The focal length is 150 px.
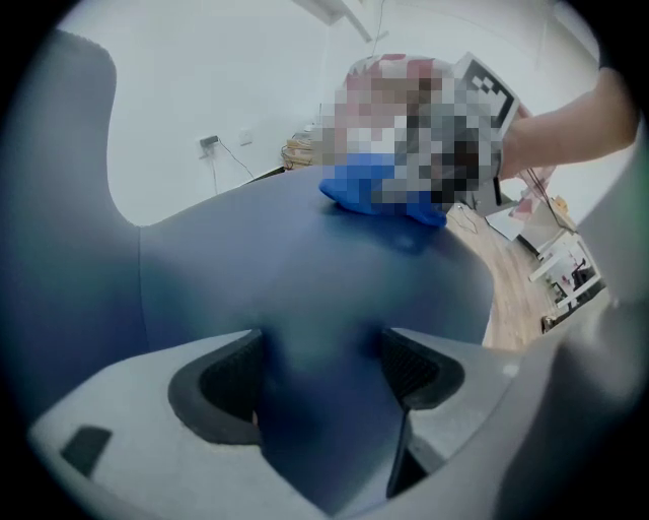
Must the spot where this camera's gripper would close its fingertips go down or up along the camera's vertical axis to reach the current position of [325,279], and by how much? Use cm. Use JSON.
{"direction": "up", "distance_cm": 3.3}

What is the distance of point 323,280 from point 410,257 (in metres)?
0.098

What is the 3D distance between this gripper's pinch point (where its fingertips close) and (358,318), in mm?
19

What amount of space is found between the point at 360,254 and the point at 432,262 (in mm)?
86

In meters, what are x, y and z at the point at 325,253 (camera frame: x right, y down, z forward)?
(0.000, -0.003, 0.149)

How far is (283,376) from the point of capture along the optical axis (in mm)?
84

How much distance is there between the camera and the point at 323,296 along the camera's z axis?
12.2cm

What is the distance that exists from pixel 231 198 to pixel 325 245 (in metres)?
0.165

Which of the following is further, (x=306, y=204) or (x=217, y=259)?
(x=306, y=204)

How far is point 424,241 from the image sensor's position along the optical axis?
172mm

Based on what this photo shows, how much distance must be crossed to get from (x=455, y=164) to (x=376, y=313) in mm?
162

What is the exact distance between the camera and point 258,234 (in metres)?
0.160

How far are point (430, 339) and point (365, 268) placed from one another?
87 millimetres

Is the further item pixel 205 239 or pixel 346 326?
pixel 205 239

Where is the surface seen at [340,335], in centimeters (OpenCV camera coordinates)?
(1.1, 5.8, 10.4)

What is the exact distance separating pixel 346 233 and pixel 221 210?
169mm

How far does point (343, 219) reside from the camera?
18.3cm

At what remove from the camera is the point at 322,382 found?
0.084 m

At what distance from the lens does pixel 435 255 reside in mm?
159

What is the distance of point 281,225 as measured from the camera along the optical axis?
0.170 meters

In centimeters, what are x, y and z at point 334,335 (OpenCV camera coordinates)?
(0.7, 5.8, 10.4)

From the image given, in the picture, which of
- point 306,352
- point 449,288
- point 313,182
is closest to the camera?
point 306,352

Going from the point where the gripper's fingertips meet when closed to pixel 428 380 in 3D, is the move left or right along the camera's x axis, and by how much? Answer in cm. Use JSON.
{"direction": "right", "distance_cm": 3.4}

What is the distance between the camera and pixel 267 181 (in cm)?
24.1

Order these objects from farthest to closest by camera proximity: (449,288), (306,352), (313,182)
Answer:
(313,182) > (449,288) > (306,352)

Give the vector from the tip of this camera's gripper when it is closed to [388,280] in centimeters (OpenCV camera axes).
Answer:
(5.1, -3.0, 2.4)

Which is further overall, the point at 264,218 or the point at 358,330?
the point at 264,218
